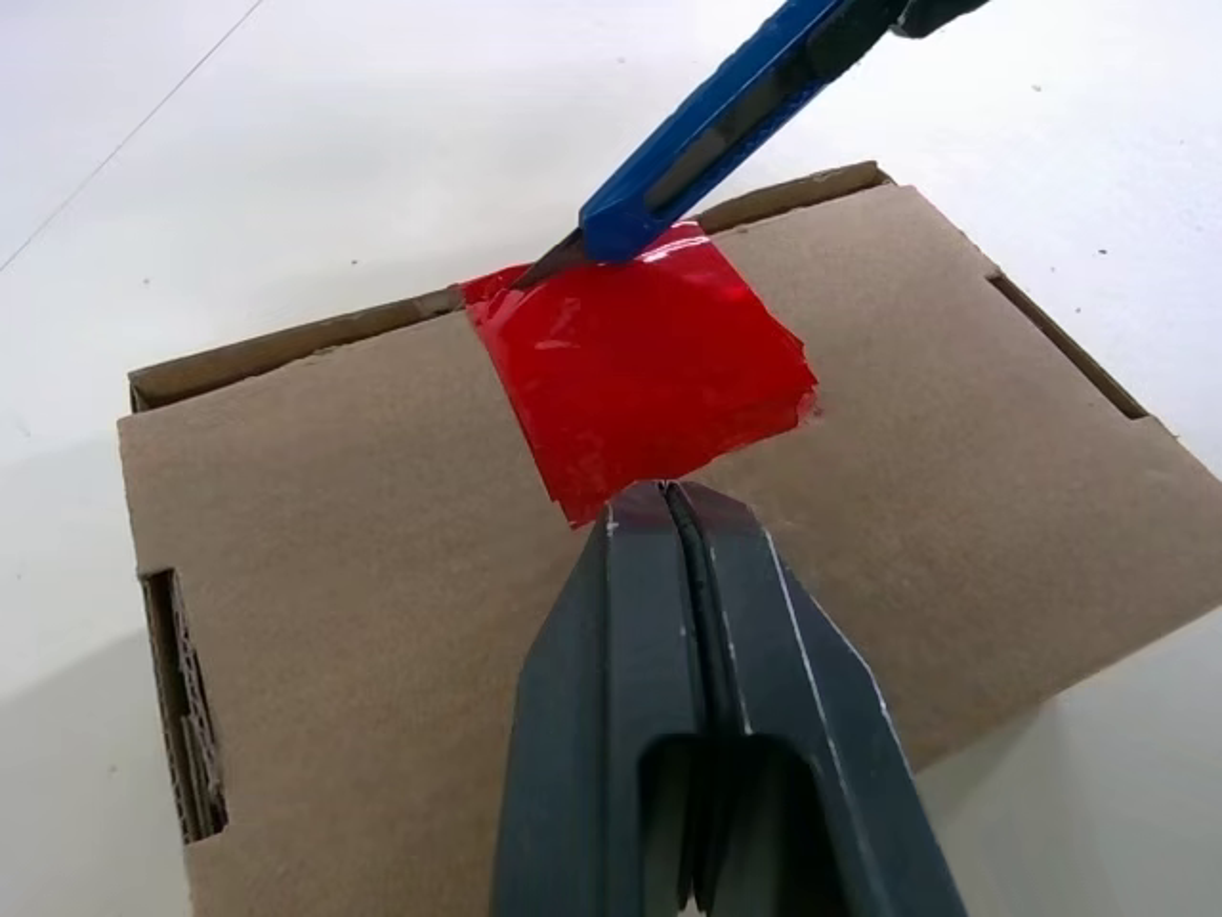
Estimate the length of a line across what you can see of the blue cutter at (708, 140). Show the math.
Real span: about 1.4 cm
Endpoints: (679, 107), (733, 168)
Span in the image = sqrt((733 - 679)^2 + (168 - 107)^2) = 81 px
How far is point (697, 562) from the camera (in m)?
0.071
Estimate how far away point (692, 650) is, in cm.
6.2
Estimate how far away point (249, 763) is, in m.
0.089
